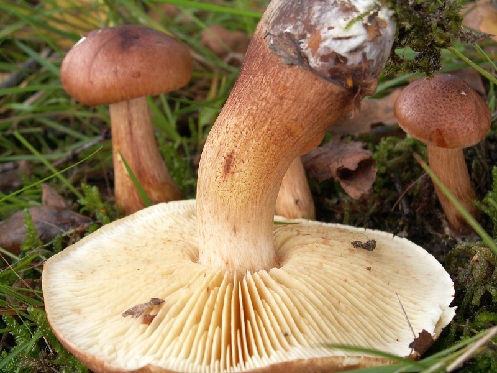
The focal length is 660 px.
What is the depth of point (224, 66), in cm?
25.2
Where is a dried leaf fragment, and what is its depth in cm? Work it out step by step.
Position in the image: (342, 165)
Endpoints: (304, 154), (375, 178)
Size in the image = √((375 - 304)² + (178 - 154)²) = 75 px
Actual size ≈ 2.2 cm
Depth = focal length × actual size / size in the image = 660 × 2.2 / 75 = 19.4 cm
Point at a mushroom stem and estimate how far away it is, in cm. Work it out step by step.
Position in the image: (138, 156)
Endpoints: (125, 101), (144, 206)
Size in the image = √((144 - 125)² + (206 - 101)²) = 107 px
Actual size ≈ 3.3 cm
Depth = focal length × actual size / size in the image = 660 × 3.3 / 107 = 20.4 cm
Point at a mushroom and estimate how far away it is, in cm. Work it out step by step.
Position in the image: (125, 94)
Endpoints: (116, 27), (144, 206)
Size in the image = √((144 - 116)² + (206 - 27)²) = 181 px
Actual size ≈ 5.0 cm
Depth = focal length × actual size / size in the image = 660 × 5.0 / 181 = 18.2 cm
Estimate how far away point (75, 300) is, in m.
0.146
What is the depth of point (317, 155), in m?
0.201
